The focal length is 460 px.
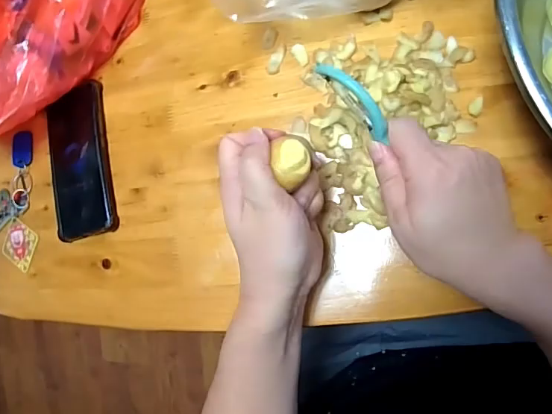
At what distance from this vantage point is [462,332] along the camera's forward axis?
479 millimetres

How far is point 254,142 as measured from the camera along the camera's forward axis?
32.9 centimetres

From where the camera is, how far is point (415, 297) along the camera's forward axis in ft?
1.248

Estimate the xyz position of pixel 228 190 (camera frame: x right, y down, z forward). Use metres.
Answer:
(-0.035, -0.012, 0.337)

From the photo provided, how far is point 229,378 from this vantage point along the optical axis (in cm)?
35.1

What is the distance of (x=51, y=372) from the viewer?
1.340 metres

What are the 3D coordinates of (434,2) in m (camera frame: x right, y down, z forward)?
(0.152, -0.197, 0.395)

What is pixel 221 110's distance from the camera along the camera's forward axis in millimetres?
443

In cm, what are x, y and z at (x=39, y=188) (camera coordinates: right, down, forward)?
(-28.1, -1.6, 49.4)

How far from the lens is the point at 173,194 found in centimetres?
44.7

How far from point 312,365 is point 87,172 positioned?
1.141ft

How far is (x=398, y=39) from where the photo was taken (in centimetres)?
40.0

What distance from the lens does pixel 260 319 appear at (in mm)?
334
